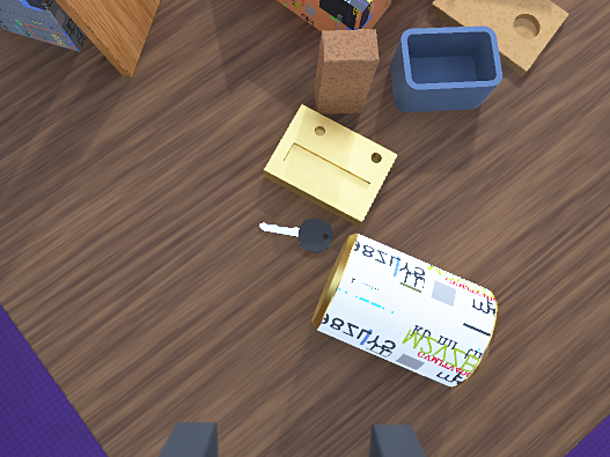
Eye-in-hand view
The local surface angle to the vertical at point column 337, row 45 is 90°.
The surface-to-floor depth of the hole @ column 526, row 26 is 0.6 cm.
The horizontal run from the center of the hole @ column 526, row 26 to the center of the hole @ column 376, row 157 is 18.7 cm.
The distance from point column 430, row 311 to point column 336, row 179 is 13.3 cm.
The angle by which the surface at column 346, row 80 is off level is 90°.
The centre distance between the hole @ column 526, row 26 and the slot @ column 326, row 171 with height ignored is 22.5 cm.
